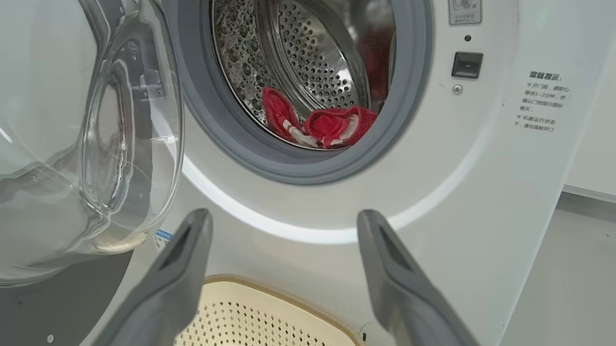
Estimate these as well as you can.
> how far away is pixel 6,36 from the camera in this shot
Roughly 7.0 in.
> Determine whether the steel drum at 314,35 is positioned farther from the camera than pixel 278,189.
Yes.
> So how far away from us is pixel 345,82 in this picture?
Roughly 29.0 in.
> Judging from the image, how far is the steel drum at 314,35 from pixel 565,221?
Roughly 26.5 in.
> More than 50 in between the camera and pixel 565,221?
No.
